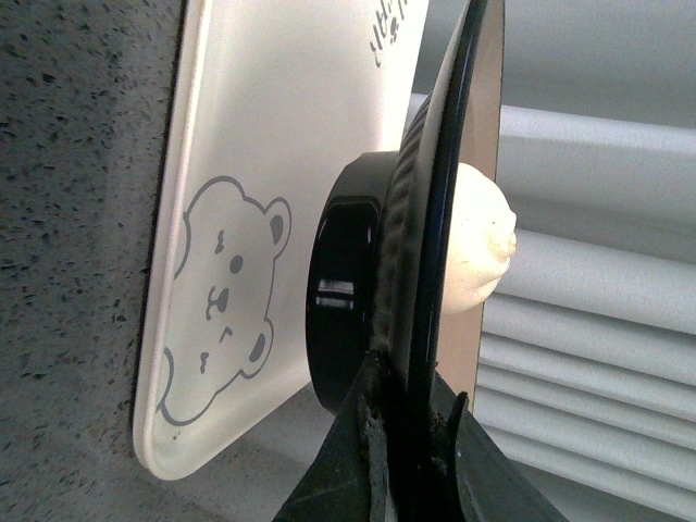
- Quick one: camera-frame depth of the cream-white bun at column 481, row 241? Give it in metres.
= 0.147
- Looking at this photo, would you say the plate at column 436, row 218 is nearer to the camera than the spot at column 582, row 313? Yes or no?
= yes
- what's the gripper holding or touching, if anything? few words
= edge of a thin black-rimmed plate-like object
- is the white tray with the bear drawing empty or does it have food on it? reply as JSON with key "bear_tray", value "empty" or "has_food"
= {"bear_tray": "empty"}
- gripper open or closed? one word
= closed
